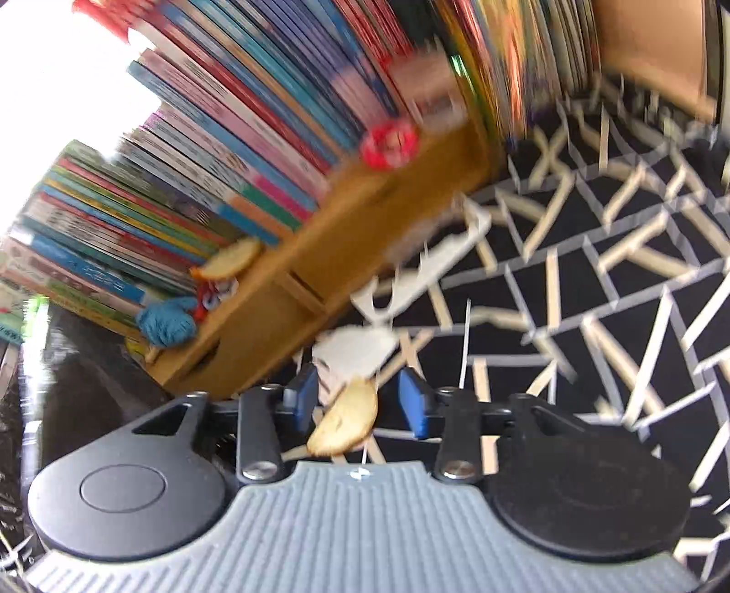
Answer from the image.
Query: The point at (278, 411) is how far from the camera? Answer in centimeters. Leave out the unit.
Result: 9
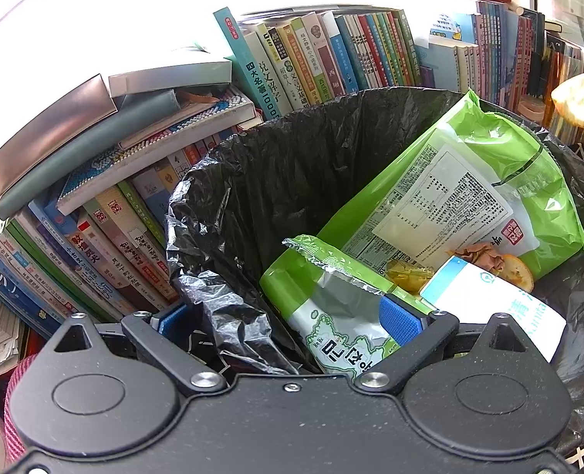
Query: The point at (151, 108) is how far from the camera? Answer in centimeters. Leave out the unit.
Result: 19
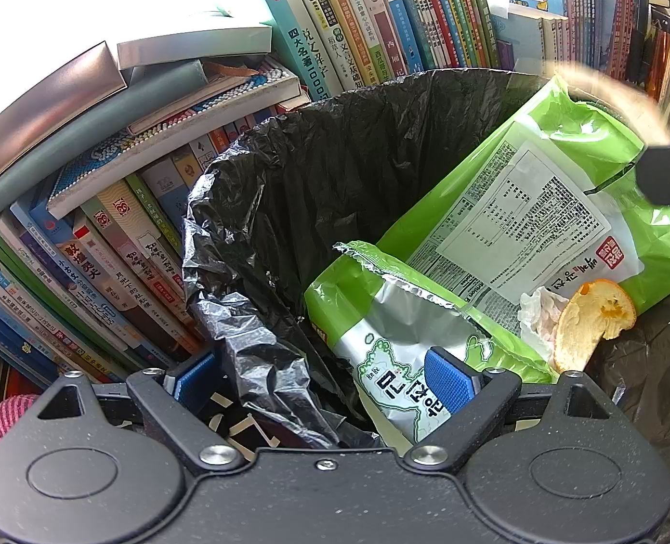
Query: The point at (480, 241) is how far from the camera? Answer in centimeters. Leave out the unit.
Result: 25
